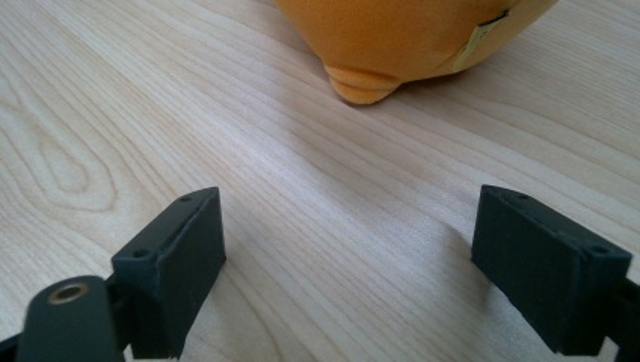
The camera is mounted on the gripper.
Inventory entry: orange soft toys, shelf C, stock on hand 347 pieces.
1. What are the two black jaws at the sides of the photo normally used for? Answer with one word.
Gripping
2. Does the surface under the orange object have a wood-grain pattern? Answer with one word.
Yes
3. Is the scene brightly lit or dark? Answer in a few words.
Brightly lit
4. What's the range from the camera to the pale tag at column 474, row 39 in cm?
9.6
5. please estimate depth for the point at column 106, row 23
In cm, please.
16.4
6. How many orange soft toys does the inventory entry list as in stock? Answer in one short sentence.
The entry lists 347 pieces in stock.
